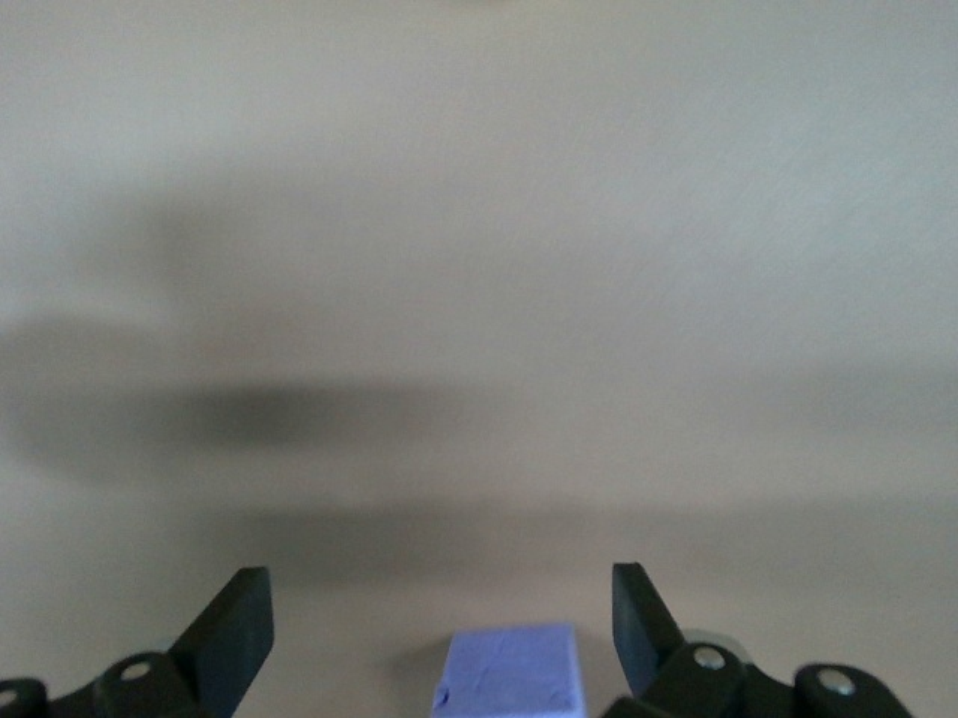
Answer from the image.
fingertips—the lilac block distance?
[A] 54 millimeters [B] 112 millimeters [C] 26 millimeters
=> B
